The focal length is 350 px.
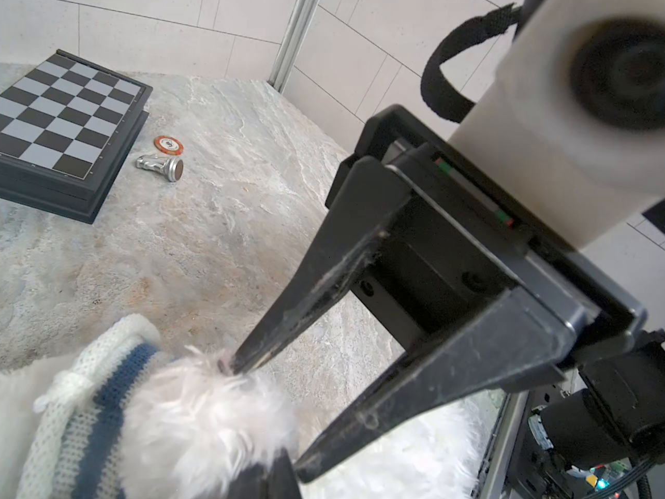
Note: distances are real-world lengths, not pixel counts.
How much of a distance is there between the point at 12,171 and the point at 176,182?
175 millimetres

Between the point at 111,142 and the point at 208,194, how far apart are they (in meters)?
0.126

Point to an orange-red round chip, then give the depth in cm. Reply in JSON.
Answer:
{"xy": [170, 142], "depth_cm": 46.6}

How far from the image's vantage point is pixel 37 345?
21.5cm

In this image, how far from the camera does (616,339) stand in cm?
11.6

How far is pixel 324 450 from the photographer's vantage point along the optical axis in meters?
0.096

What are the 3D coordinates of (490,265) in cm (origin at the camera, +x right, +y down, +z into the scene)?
(4.5, 0.5, 11.4)

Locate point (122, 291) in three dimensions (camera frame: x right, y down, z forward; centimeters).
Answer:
(-18.9, 3.6, 28.0)

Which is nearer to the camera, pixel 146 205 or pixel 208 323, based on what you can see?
pixel 208 323

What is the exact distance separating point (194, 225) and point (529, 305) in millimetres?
354

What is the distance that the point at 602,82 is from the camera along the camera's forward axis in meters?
0.073

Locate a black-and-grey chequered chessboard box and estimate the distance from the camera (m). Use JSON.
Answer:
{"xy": [43, 119], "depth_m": 0.317}

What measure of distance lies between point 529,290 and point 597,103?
1.98 inches

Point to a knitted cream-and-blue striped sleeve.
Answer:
(103, 422)

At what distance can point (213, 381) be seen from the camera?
87 mm

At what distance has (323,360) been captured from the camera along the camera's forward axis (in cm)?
35.5

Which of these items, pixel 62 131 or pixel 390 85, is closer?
pixel 62 131

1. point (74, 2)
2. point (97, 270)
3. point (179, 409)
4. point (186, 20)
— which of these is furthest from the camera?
point (186, 20)

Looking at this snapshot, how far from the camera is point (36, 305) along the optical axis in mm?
232

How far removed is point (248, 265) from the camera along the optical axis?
0.387 meters
